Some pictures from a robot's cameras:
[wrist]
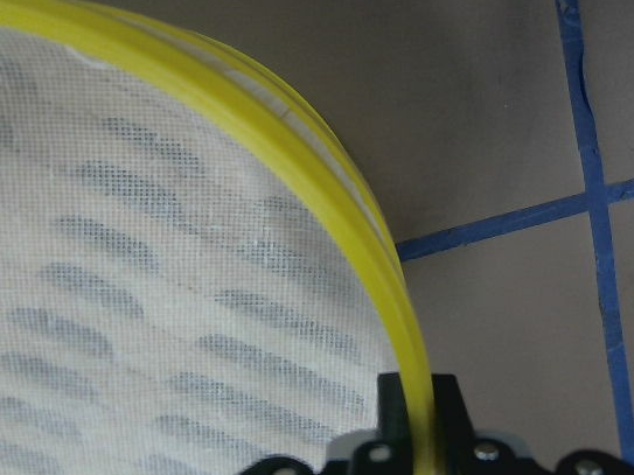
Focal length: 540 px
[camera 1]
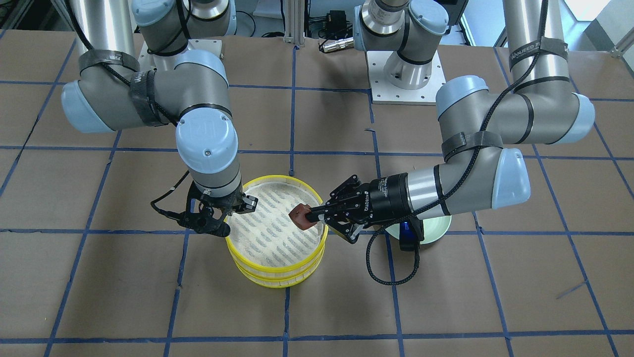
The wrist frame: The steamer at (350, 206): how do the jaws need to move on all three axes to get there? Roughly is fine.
Left by 0.02 m; up by 0.06 m; back by 0.03 m
